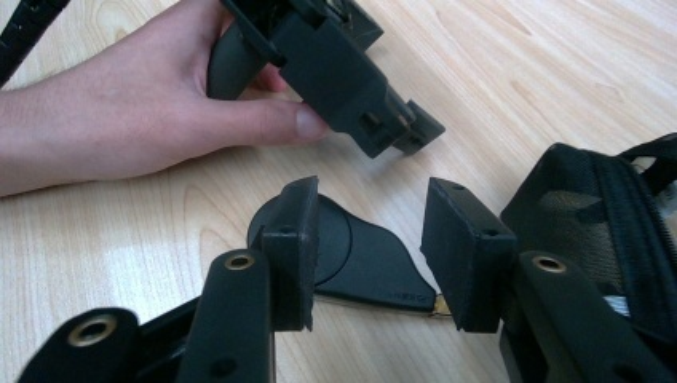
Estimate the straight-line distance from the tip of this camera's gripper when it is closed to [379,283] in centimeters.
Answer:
5.2

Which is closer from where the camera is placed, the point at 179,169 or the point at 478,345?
the point at 478,345

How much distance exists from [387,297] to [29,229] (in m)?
0.18

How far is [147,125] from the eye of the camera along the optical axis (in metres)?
0.14

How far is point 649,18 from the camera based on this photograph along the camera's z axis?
0.958 feet

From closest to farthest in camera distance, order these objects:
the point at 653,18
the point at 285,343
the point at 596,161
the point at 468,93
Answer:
the point at 596,161, the point at 285,343, the point at 468,93, the point at 653,18

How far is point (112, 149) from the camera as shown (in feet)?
0.47

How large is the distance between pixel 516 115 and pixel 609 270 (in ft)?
0.48

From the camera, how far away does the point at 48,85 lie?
0.460ft

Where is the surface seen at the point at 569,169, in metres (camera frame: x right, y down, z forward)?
(0.087, -0.008, 0.129)

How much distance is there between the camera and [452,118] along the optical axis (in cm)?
22.2

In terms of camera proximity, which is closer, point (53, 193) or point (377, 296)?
point (377, 296)

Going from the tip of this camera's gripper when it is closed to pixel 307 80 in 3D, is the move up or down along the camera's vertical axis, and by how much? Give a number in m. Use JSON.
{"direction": "up", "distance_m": 0.053}

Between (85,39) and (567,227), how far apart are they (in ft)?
1.03

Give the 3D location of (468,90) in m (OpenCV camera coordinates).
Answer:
(0.090, -0.070, 0.237)

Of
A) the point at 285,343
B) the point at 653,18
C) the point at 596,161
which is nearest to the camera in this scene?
the point at 596,161

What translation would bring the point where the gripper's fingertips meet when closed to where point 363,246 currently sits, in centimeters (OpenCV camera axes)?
(0.3, 1.7, 4.7)

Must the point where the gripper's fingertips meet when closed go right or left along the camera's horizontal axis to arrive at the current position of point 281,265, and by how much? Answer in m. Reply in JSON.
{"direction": "left", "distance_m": 0.021}

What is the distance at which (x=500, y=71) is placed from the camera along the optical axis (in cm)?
24.9

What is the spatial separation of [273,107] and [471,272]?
114mm

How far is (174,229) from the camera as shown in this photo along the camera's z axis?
17.4cm

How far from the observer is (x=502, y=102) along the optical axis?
232 millimetres

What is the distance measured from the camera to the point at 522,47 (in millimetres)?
265

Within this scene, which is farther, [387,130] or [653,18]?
[653,18]

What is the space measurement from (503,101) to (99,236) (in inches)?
9.94

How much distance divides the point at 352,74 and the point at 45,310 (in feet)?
0.55

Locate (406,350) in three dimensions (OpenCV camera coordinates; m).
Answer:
(0.030, 0.069, 0.150)
